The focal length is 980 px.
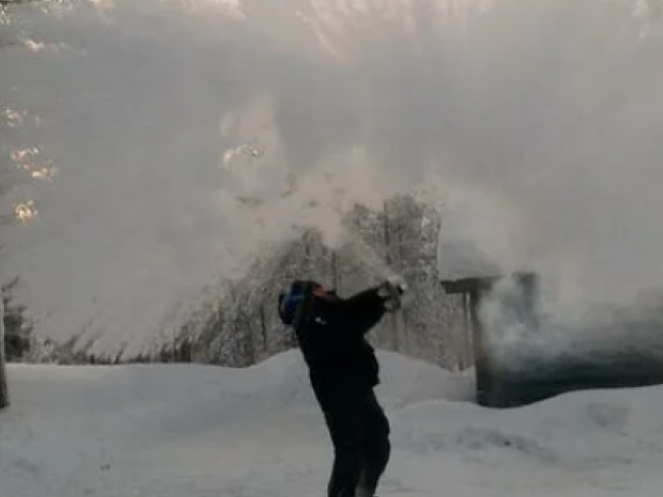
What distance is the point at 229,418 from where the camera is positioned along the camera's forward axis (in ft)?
55.6

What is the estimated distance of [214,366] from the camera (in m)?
23.4

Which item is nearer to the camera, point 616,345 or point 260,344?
point 616,345

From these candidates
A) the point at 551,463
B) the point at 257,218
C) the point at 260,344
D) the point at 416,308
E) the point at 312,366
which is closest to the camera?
the point at 312,366

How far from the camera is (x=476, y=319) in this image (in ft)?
51.4

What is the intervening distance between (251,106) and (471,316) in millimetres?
8902

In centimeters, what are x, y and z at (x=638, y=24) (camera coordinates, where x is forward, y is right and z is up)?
(853, 269, 196)

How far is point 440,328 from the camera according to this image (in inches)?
653

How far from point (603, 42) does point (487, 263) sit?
213 inches

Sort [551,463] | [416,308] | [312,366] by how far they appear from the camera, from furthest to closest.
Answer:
[416,308], [551,463], [312,366]

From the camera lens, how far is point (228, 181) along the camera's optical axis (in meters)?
7.76

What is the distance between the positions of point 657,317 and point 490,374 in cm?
271

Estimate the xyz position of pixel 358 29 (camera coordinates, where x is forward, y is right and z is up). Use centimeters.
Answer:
(794, 22, 177)

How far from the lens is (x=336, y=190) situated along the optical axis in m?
8.26

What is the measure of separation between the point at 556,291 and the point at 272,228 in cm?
477

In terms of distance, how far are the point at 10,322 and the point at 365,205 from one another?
70.5 ft

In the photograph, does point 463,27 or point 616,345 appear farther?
point 616,345

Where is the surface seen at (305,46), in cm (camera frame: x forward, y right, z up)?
(785, -21, 162)

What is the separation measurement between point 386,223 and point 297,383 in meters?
10.6

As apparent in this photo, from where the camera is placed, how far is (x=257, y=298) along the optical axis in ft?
30.9

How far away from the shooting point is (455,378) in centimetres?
1741

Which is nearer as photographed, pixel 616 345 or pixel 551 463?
pixel 551 463

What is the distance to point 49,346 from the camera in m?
9.88
